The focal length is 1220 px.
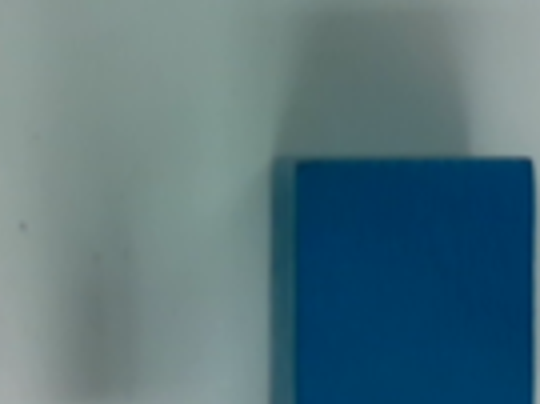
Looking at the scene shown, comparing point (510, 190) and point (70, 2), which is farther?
point (70, 2)

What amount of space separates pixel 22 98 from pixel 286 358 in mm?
49

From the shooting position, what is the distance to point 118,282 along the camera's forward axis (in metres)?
0.160

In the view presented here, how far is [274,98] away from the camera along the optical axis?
0.161m

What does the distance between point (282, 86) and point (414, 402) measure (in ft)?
0.157

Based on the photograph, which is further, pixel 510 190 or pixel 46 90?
pixel 46 90

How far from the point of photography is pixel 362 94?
163 millimetres

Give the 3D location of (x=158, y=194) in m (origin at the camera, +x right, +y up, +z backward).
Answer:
(-0.015, 0.001, -0.160)

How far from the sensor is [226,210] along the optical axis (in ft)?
0.528

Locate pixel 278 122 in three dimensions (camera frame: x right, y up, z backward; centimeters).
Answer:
(0.1, 1.1, -16.1)

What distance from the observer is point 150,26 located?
15.9 centimetres

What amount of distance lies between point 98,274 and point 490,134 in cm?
5.5

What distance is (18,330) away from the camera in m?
0.158

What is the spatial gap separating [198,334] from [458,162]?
0.151ft

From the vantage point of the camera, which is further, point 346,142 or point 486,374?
point 346,142

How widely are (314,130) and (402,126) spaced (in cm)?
1.2

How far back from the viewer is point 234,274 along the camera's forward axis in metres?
0.162

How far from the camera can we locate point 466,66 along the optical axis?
165mm

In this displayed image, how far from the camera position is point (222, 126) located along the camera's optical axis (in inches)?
6.32

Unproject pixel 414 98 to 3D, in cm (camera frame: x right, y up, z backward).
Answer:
(1.9, 1.4, -16.4)
